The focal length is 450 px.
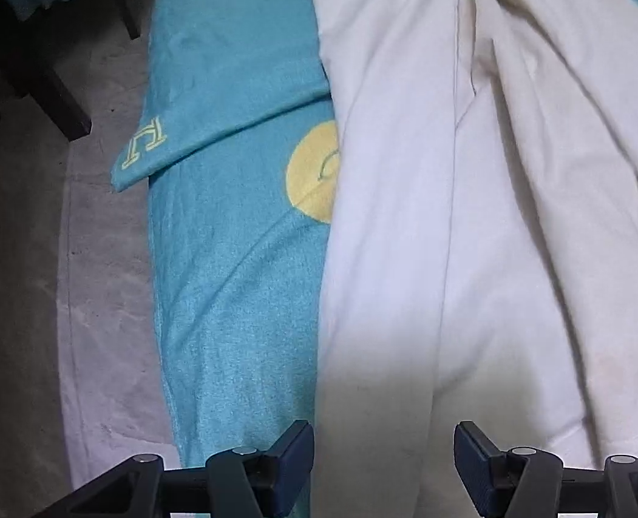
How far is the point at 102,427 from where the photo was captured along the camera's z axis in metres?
0.59

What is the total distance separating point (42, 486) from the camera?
0.57 m

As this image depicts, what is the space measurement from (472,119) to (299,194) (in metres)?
0.10

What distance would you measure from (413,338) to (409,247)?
0.142 ft

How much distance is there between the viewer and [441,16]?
0.26 meters

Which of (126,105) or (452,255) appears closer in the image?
(452,255)

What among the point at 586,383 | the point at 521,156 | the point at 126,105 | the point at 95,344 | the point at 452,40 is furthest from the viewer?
the point at 126,105

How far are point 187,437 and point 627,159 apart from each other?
0.957 ft

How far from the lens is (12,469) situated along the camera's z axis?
1.916ft

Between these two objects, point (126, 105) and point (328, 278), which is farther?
point (126, 105)

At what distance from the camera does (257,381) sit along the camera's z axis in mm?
208

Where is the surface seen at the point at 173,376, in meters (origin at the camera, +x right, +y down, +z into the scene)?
(-0.083, 0.063, 0.239)

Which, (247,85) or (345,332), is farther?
(247,85)

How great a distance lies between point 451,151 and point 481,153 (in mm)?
19

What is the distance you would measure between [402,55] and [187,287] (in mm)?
185

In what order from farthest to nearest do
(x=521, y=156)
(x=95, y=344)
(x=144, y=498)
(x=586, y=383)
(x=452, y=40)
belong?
(x=95, y=344), (x=452, y=40), (x=521, y=156), (x=586, y=383), (x=144, y=498)

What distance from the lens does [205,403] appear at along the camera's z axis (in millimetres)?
216

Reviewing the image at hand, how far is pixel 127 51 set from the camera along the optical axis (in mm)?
893

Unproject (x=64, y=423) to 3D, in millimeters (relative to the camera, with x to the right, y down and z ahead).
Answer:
(-418, 240, 605)

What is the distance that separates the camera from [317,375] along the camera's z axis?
7.75 inches

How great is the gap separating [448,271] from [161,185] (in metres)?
0.19

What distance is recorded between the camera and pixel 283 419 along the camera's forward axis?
200 mm

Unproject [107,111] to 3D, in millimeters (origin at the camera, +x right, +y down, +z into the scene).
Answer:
(-439, -312, 825)
